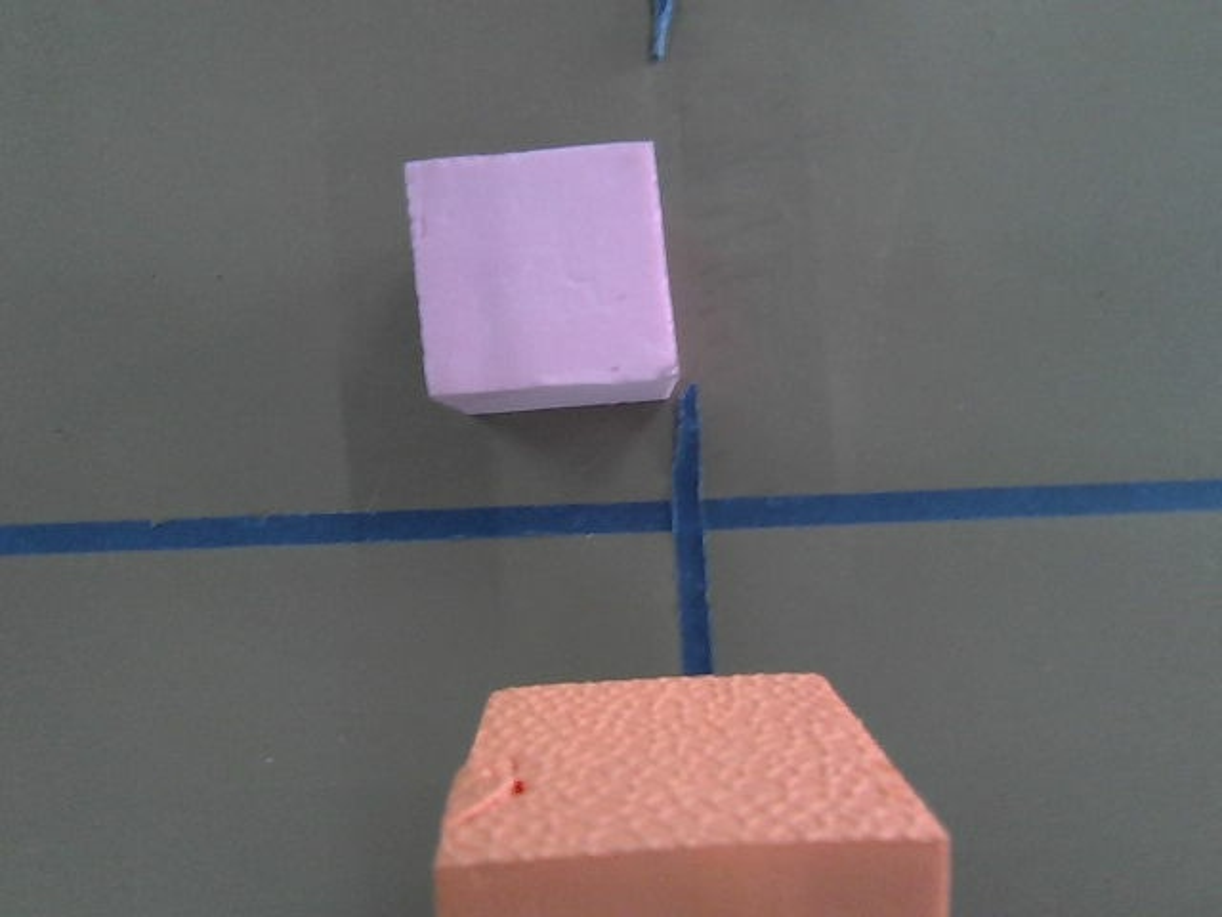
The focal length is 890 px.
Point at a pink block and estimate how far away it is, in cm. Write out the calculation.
Pixel: (541, 249)
Edges: (419, 292), (666, 267)
Apparent span = √((666 - 419)² + (292 - 267)²) = 248 px
Real span ≈ 6.2 cm
Distance from the camera = focal length × real span / apparent span = 890 × 6.2 / 248 = 22.2 cm
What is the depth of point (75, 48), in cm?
28.2
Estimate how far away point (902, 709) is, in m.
0.274
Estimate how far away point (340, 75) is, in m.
0.282
